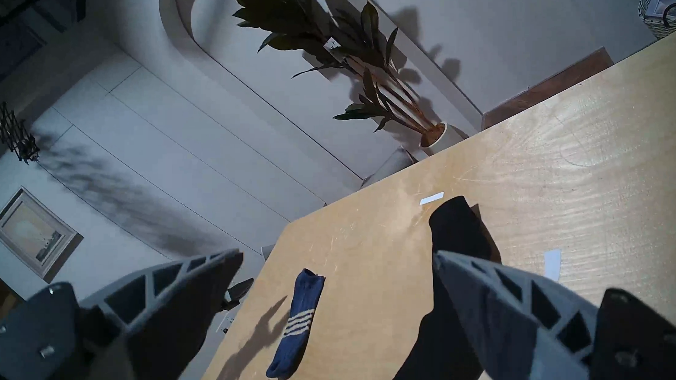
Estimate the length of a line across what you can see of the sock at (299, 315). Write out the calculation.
Physical size ~ 18.3 cm
Opposite edges: (280, 377), (313, 273)
Size in pixels = sqrt((313 - 280)**2 + (377 - 273)**2) = 109 px
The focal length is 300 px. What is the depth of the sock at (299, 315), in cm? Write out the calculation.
Depth = focal length * physical size / size in pixels = 300 * 18.3 / 109 = 50.4 cm
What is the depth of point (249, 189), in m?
2.662
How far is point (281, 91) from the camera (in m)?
2.403
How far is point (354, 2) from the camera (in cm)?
151.9
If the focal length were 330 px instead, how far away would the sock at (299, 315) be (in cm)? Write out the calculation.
Depth = focal length * physical size / size in pixels = 330 * 18.3 / 109 = 55.4 cm
